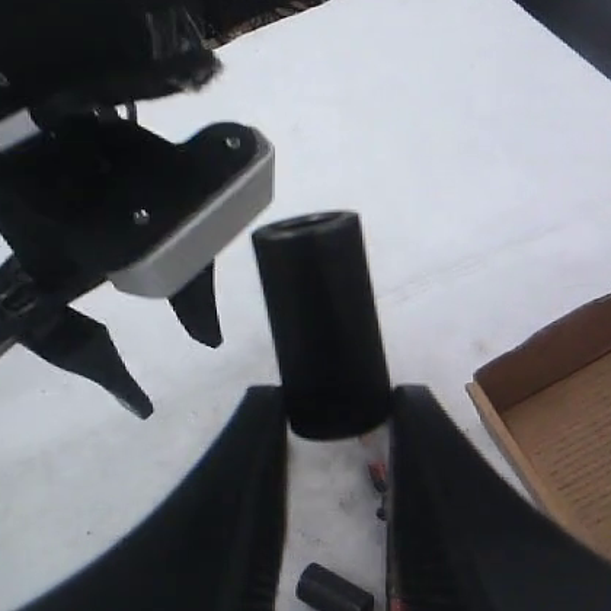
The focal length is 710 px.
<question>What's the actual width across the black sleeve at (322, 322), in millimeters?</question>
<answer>17 millimeters</answer>
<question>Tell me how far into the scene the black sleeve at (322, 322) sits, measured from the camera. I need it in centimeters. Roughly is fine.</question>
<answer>11 centimeters</answer>
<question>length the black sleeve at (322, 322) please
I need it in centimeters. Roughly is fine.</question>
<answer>4 centimeters</answer>
